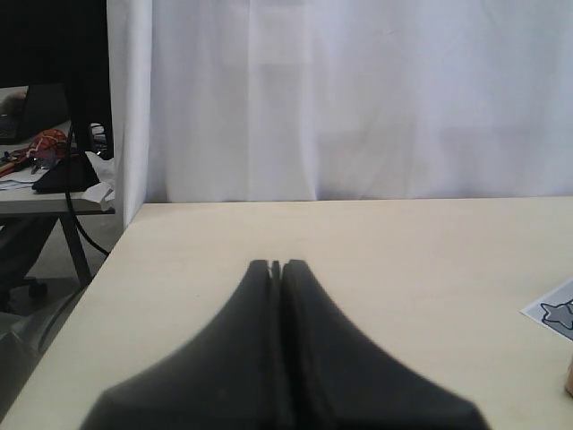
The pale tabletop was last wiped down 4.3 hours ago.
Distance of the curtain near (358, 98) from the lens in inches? About 25in
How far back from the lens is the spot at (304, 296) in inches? About 4in
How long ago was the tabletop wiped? It was wiped down 4.3 hours ago.
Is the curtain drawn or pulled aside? Drawn across
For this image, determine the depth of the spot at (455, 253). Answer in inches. About 21in
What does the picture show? A dark gripper points over a mostly empty pale tabletop, with a white curtain behind it, a cluttered desk at the left and a card with a star shape partly in view at the right.
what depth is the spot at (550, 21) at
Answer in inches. About 23in
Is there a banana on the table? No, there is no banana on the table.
